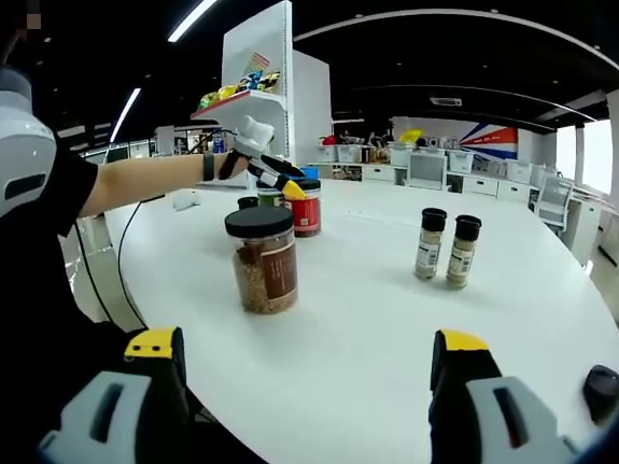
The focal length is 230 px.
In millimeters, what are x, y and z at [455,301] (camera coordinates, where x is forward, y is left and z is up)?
(263, -207, -101)

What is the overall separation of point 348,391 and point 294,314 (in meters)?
0.13

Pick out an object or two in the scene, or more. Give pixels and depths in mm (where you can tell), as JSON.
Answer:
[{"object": "black mouse", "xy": [602, 390]}, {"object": "brown-filled jar", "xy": [263, 261], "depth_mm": 252}, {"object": "red jar", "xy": [305, 211], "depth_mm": 496}]

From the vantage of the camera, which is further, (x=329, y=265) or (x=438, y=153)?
(x=438, y=153)

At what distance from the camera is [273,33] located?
1.08 metres

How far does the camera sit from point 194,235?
556mm

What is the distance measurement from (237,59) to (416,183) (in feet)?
6.94

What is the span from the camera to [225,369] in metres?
0.19

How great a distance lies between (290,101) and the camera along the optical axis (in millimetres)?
1246

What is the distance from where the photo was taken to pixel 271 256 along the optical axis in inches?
9.94

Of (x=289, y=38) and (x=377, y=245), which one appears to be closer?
(x=377, y=245)

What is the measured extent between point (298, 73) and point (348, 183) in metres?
2.59

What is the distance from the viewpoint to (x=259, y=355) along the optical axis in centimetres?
21.2

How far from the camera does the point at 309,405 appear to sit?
0.16m

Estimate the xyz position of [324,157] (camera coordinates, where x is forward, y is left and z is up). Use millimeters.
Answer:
(2925, -203, 992)

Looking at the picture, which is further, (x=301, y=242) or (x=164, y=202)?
(x=164, y=202)

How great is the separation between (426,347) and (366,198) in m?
0.70

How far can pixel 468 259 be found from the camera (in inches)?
10.65
